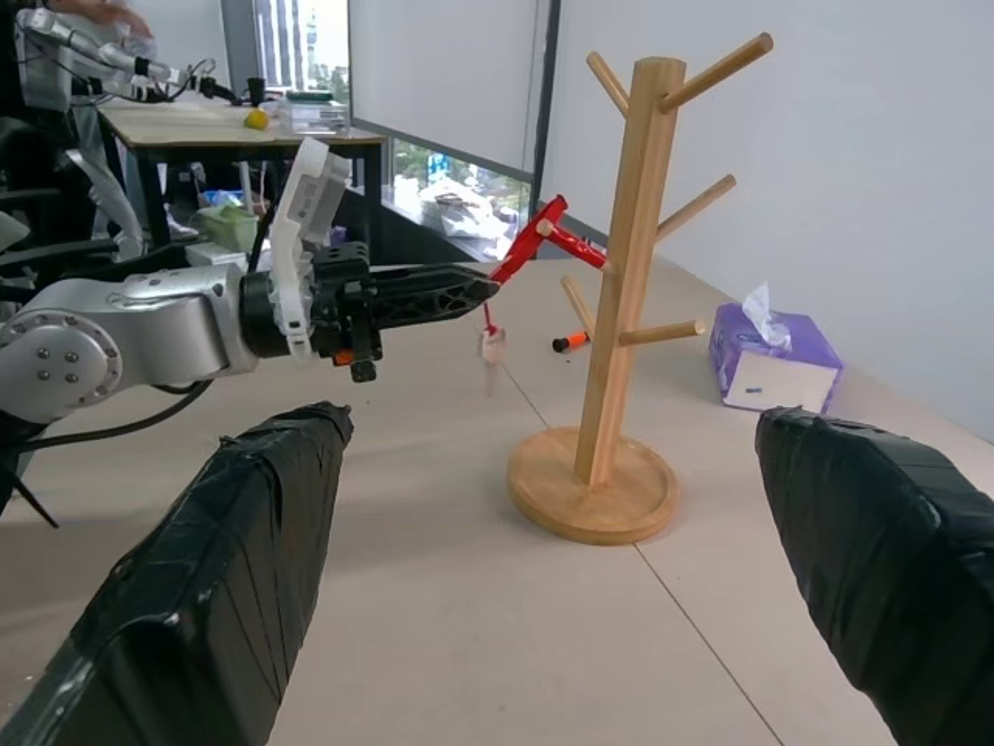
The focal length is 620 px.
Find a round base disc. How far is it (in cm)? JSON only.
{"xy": [623, 512], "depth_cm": 41.9}
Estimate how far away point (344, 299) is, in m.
0.324
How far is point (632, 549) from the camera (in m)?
0.405
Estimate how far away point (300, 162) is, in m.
0.310
